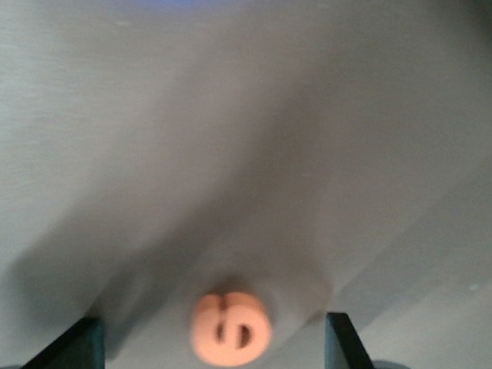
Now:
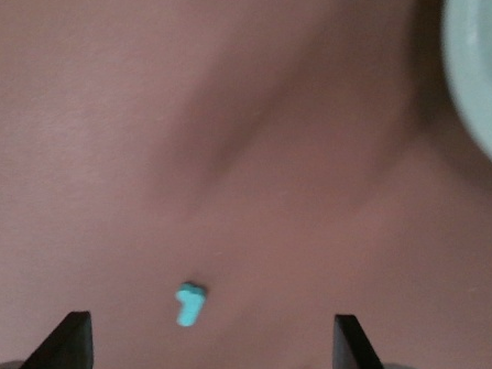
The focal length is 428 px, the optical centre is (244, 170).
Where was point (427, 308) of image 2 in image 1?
[379, 312]
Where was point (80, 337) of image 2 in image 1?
on the gripper
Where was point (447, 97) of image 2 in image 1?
out of view
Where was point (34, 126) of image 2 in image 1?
out of view
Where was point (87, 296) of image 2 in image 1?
out of view
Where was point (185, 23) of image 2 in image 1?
out of view
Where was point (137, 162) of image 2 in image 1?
out of view
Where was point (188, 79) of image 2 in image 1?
out of view
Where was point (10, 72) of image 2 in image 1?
out of view
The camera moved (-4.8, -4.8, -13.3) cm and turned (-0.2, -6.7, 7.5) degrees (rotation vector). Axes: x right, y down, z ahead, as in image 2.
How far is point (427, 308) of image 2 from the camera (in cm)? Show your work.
Match in image 1: (379, 312)
Lens distortion: small
Corrected for the turn = (379, 312) rotated by (0.2, 6.7, -7.5) degrees = (455, 294)
Parallax in x = 455 - 427 = 28 px
Pixels from centre = 455 - 244 = 211 px
Depth = (focal length × move right - pixels from centre × move ahead) / parallax = (428 × (-4.8) - 211 × (-13.3)) / 28 = (-2054.4 - (-2806.3)) / 28 = 751.9 / 28 = 26.9 cm
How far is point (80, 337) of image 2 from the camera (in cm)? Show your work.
Match in image 1: it moves with the camera, so can't triangulate
Estimated depth ≈ 14.0 cm
